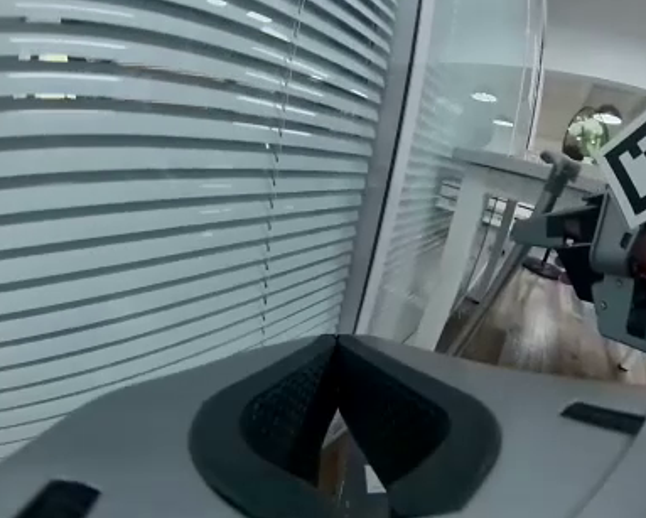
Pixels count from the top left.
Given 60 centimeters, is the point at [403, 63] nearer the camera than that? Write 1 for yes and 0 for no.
1
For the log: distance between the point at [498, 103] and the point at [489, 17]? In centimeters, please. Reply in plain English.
They're about 31.3 centimeters apart.
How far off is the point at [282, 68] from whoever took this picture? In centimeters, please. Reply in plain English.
17.9 centimeters or so.
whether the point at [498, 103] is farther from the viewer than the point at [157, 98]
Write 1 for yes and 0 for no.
1
